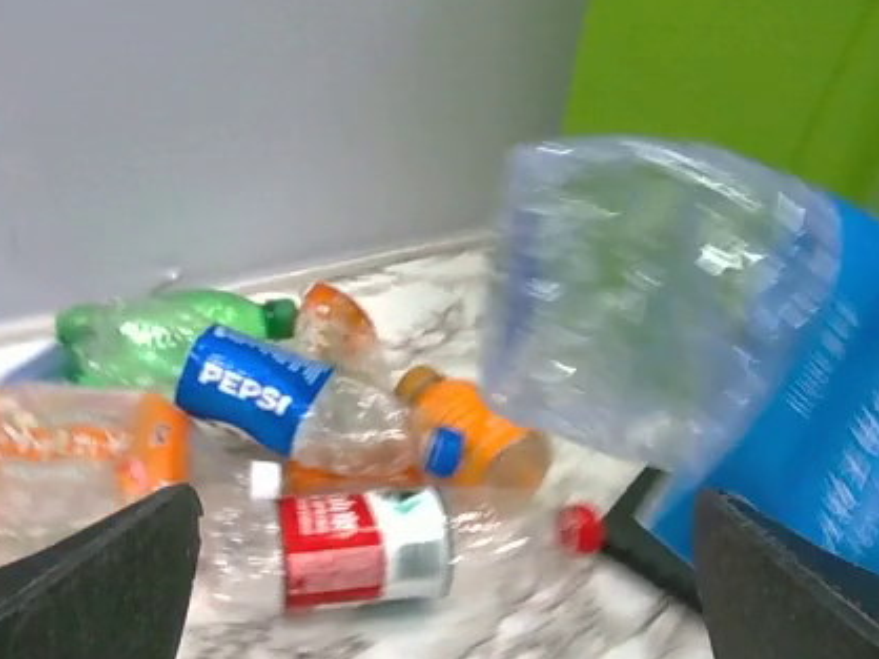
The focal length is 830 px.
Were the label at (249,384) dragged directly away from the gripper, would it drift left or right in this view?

Left.

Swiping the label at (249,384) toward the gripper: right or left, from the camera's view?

Right.

